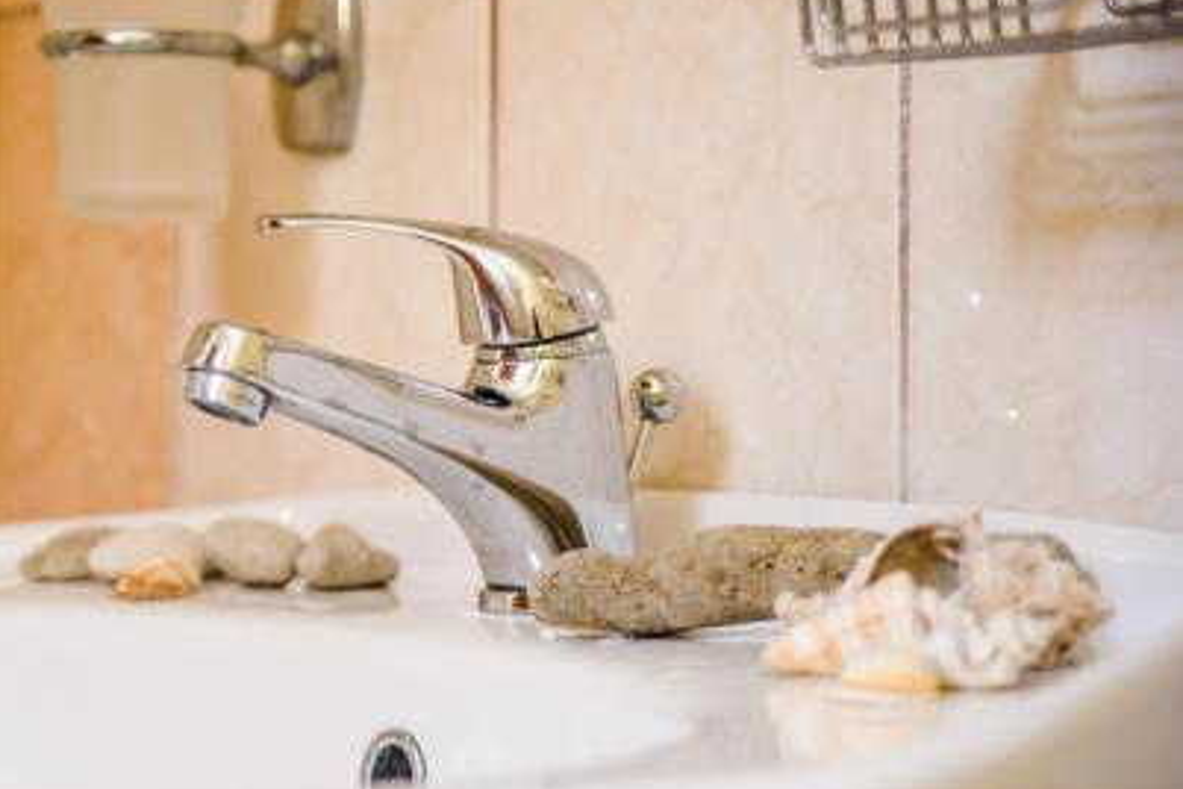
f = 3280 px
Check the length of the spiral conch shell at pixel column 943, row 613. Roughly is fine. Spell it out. Eighty-seven millimetres.
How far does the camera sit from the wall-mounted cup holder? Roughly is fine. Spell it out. One thousand two hundred thirteen millimetres.
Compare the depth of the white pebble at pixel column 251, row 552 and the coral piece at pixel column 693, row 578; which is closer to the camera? The coral piece.
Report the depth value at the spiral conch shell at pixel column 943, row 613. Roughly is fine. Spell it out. Eight hundred forty-two millimetres.
